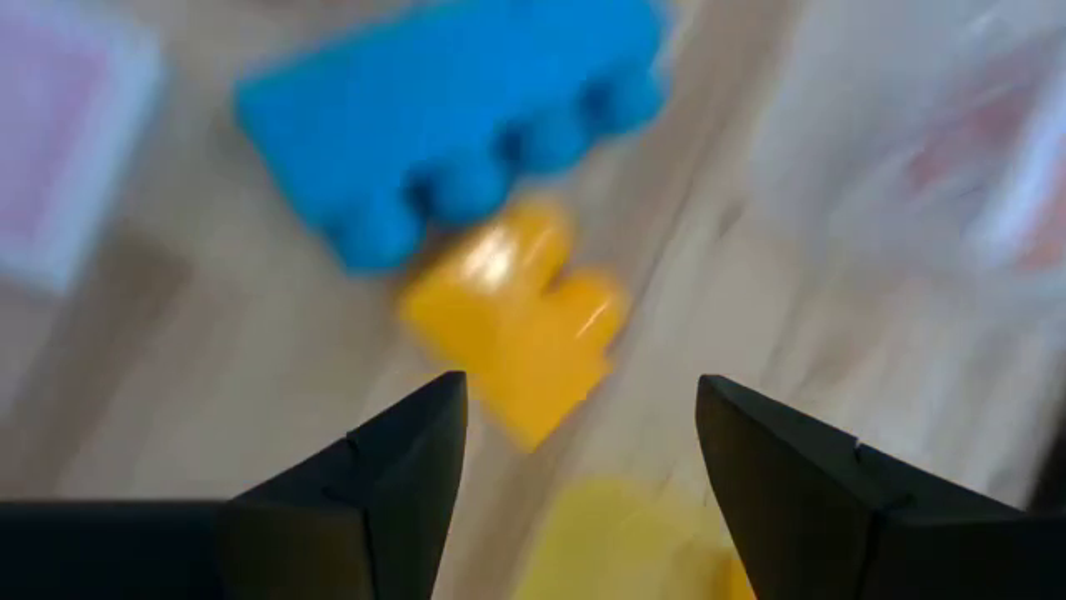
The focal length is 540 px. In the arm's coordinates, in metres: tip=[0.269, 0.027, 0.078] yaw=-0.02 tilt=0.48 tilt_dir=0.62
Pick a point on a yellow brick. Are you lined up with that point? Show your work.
Yellow brick: pixel (518, 327)
Going straight down, the gripper lands at: (491, 350)
Gap right in the image ~ 0.009 m
Gap up in the image ~ 0.006 m
Image right, in the arm's axes = (cos(yaw), sin(yaw)) = (cos(-0.02), sin(-0.02)) = (1.000, -0.020)
Image up, in the arm's axes = (-sin(yaw), cos(yaw)) = (0.020, 1.000)
Move = gap right * image right + gap up * image up = 0.009 * (1.000, -0.020) + 0.006 * (0.020, 1.000) = (0.009, 0.006) m
New position = tip + move = (0.269, 0.027) + (0.009, 0.006) = (0.278, 0.033) m
Length of the move = sqrt(0.009**2 + 0.006**2) = 0.011 m
Lined up (within 0.02 m)? 0.011 < 0.02, so yes
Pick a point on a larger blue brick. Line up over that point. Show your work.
Larger blue brick: pixel (447, 104)
Going straight down, the gripper lands at: (491, 350)
Gap right in the image ~ -0.013 m
Gap up in the image ~ 0.071 m
Image right, in the arm's axes = (cos(yaw), sin(yaw)) = (cos(-0.02), sin(-0.02)) = (1.000, -0.020)
Image up, in the arm's axes = (-sin(yaw), cos(yaw)) = (0.020, 1.000)
Move = gap right * image right + gap up * image up = -0.013 * (1.000, -0.020) + 0.071 * (0.020, 1.000) = (-0.012, 0.071) m
New position = tip + move = (0.269, 0.027) + (-0.012, 0.071) = (0.257, 0.098) m
Length of the move = sqrt((-0.012)**2 + 0.071**2) = 0.072 m
Already lined up (within 0.02 m)? 0.072 >= 0.02, so no
